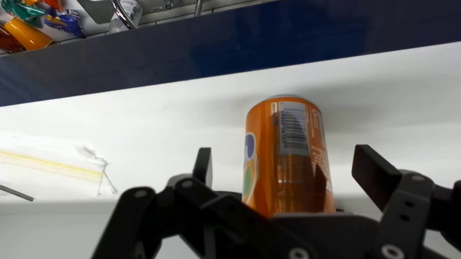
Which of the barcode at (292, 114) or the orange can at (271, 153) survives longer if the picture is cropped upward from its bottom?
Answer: the barcode
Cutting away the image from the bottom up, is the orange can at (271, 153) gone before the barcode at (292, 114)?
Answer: yes
